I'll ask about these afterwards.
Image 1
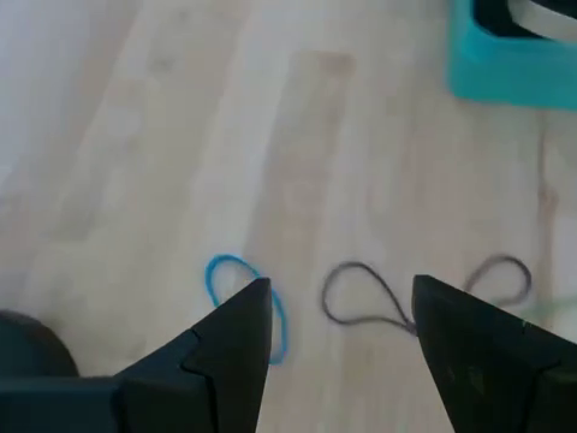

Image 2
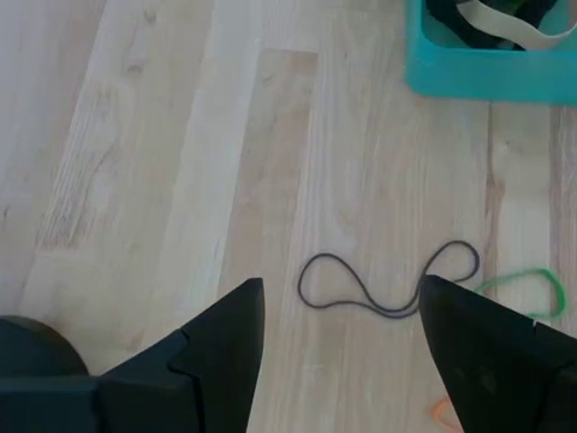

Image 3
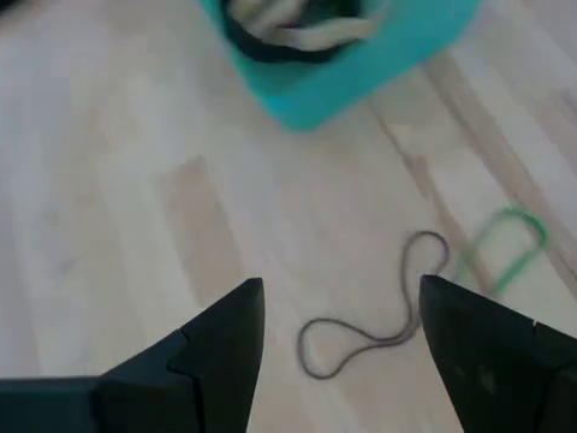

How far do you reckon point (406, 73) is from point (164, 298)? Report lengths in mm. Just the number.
258
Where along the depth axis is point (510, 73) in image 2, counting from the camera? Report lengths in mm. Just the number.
259
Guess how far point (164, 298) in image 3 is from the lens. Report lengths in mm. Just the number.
304
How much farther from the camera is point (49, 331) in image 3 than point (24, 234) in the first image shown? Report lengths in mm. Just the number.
49
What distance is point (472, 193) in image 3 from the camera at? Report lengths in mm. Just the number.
266
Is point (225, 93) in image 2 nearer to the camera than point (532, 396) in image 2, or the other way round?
point (532, 396) in image 2
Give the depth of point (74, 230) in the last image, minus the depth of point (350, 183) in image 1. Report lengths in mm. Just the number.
77
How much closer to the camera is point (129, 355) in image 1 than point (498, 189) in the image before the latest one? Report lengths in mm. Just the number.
41
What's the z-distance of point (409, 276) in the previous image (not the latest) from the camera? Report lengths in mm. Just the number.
271
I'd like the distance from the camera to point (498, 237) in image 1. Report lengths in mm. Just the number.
244
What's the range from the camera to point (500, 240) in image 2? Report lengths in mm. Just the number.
273
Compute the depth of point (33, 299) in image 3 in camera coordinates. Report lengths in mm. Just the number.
335
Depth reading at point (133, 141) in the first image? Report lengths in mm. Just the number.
293
